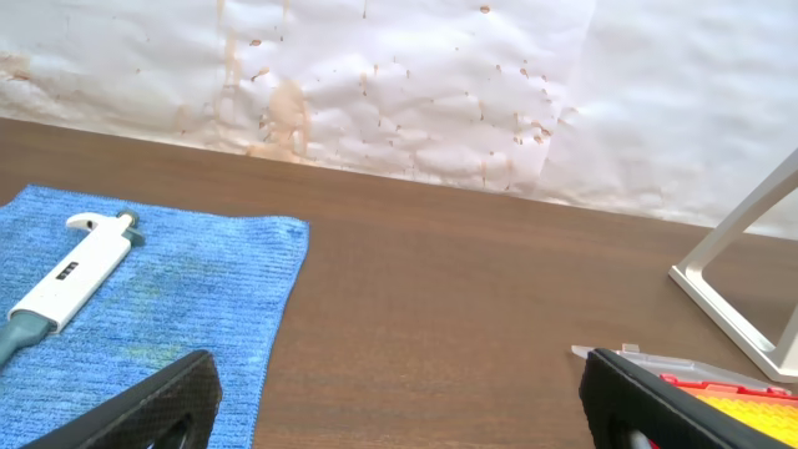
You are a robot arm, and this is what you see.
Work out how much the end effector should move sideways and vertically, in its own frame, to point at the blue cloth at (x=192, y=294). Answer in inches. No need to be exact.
7 inches to the left, 5 inches down
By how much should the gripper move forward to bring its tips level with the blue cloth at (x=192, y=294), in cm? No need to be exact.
19 centimeters
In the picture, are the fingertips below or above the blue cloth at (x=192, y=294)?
below
